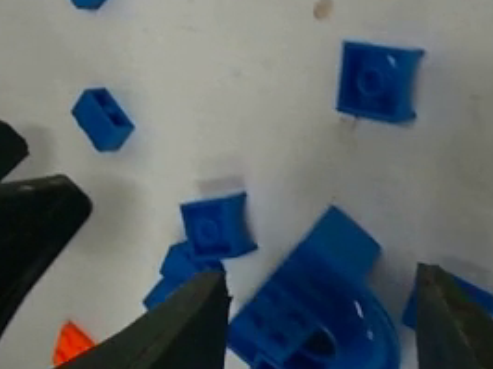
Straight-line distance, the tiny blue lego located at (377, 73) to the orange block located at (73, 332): 14.1 centimeters.
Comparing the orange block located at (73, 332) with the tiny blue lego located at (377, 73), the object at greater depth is the orange block.
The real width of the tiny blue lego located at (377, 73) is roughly 1.7 centimeters.
